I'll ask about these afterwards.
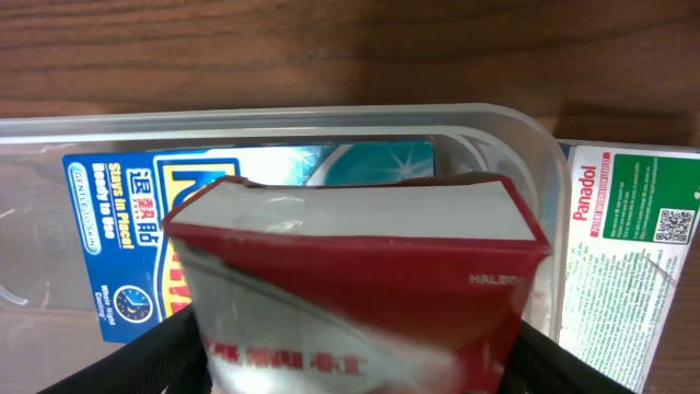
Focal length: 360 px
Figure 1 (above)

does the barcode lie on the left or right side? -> right
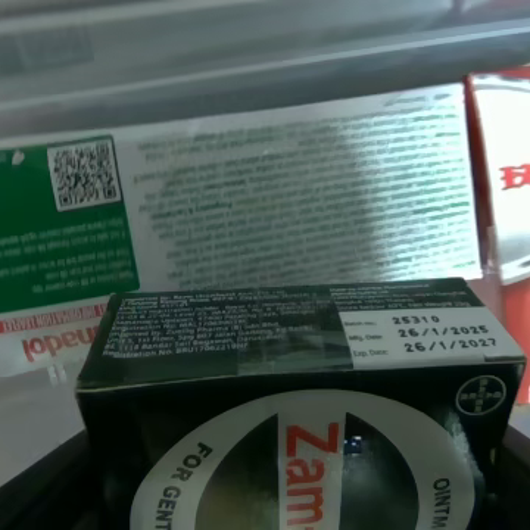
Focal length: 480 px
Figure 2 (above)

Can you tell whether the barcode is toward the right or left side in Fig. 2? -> left
